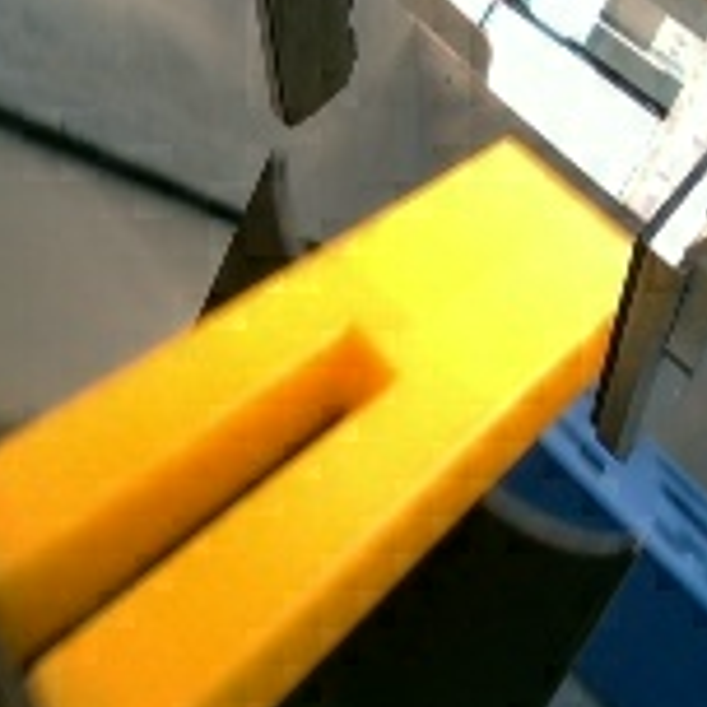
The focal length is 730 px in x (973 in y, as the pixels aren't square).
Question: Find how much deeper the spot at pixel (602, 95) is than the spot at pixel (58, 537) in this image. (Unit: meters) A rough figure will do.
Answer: approx. 2.08 m

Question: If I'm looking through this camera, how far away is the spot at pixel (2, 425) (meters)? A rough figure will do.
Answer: approx. 0.17 m

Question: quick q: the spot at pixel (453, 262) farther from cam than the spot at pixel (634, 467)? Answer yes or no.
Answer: no

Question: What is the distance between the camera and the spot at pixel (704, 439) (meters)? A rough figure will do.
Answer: approx. 0.52 m

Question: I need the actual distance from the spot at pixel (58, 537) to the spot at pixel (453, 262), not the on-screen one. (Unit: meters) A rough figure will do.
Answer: approx. 0.09 m

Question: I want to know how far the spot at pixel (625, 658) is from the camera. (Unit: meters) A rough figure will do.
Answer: approx. 0.27 m

